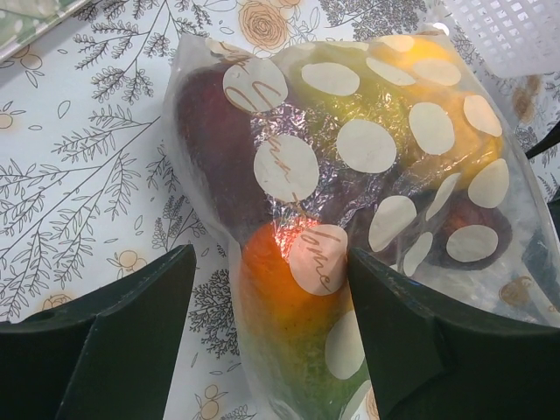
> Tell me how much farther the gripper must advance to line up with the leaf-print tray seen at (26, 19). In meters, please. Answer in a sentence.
The forward offset of the leaf-print tray seen at (26, 19) from the gripper's fingertips along the gripper's pointing direction is 0.116 m.
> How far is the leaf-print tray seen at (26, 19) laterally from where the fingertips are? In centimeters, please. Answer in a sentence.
In the left-right direction, the leaf-print tray seen at (26, 19) is displaced from the claw by 13.3 cm to the left.
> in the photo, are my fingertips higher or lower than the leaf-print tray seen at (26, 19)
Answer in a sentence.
The fingertips are lower in the photo.
